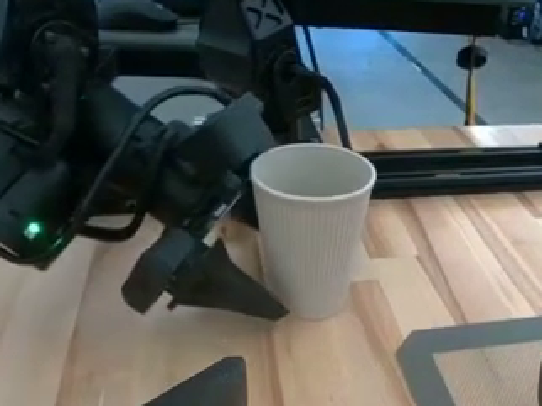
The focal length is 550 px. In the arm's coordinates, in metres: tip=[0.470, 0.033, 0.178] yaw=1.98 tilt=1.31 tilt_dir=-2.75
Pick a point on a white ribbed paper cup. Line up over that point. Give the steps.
White ribbed paper cup: at (313, 228)
Spot straight below the gripper: below the image
Offset right in the image ≈ -0.028 m
Offset up in the image ≈ 0.232 m
Image right, in the arm's axes = (cos(yaw), sin(yaw)) = (cos(1.98), sin(1.98)) = (-0.398, 0.917)
Image up, in the arm's axes = (-sin(yaw), cos(yaw)) = (-0.917, -0.398)
Move = offset right × image right + offset up × image up = -0.028 × (-0.398, 0.917) + 0.232 × (-0.917, -0.398) = (-0.202, -0.118) m
New position = tip + move = (0.470, 0.033) + (-0.202, -0.118) = (0.268, -0.085) m
Distance to move = √((-0.202)² + (-0.118)²) = 0.234 m
Lined up before moving (within 0.02 m)? 0.234 ≥ 0.02, so no
